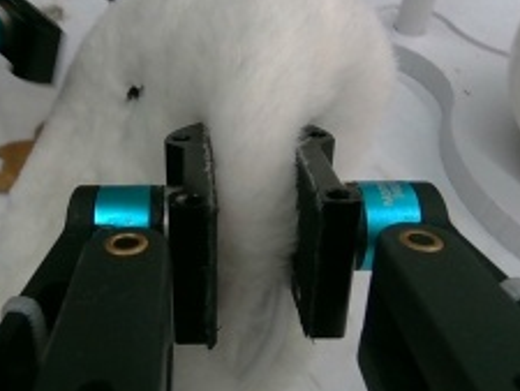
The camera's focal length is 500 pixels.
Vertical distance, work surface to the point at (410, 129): 0.0 cm
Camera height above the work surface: 17.5 cm
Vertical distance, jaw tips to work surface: 8.9 cm
